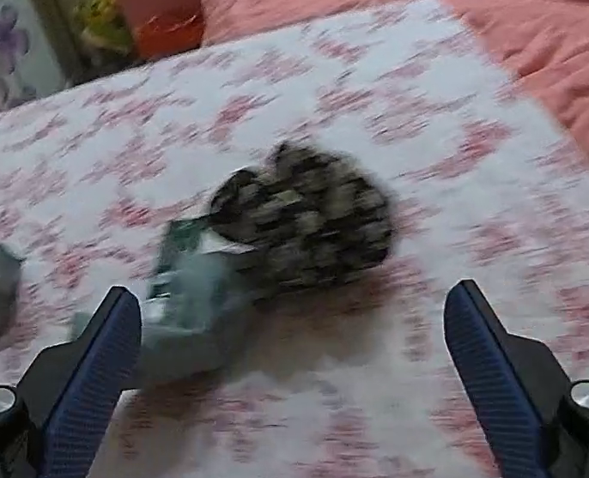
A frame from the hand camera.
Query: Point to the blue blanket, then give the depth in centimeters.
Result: can't see any blue blanket
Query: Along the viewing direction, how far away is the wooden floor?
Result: not visible
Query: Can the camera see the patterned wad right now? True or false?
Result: true
